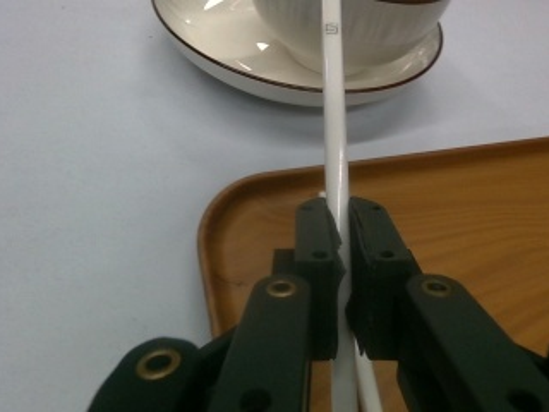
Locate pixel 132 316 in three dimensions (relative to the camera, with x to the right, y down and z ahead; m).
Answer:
(-0.051, 0.040, 0.139)

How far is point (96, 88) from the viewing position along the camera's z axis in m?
0.209

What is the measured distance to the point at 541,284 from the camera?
0.526 feet

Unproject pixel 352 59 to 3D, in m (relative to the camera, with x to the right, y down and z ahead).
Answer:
(0.041, -0.078, 0.194)

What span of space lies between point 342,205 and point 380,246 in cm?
1.8

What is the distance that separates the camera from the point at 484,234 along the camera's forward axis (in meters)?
0.174

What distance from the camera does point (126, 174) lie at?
17.7 centimetres

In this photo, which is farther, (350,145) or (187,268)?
(350,145)

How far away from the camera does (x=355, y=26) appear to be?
171 millimetres

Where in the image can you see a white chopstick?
(335, 129)

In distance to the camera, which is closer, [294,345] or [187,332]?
[294,345]

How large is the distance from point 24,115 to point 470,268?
225 mm

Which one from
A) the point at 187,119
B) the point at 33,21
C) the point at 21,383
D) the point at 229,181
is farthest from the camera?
the point at 33,21

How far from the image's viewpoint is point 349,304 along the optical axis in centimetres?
8.4

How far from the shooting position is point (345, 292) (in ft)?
0.278

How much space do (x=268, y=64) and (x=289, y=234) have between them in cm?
12.4

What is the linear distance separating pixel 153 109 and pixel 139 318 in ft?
0.377

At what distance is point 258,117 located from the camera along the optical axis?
0.210m
